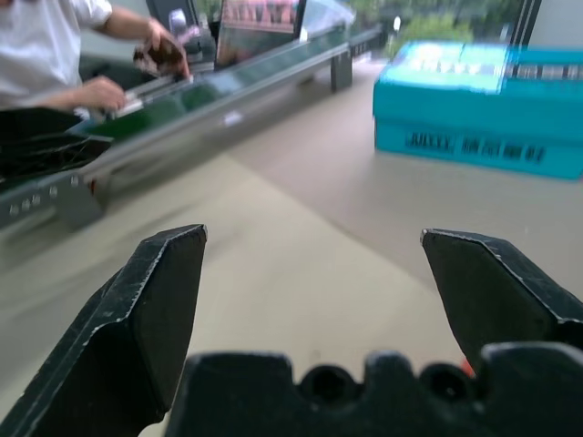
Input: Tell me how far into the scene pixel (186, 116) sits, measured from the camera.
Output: That's 44.0 cm.
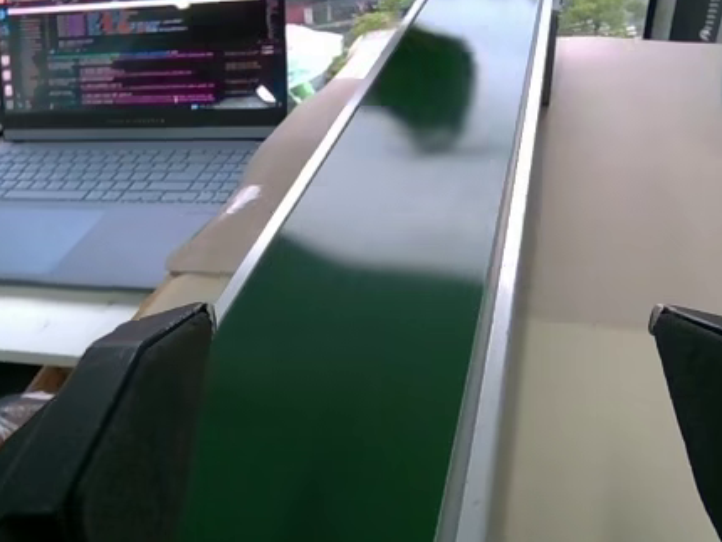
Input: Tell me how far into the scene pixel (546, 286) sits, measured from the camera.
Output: That's 30.0 cm.
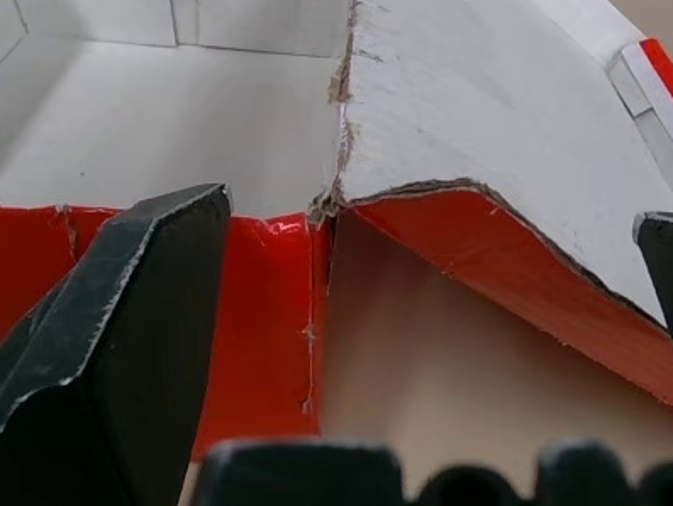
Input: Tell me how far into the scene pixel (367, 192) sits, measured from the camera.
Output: That's 9.6 cm.
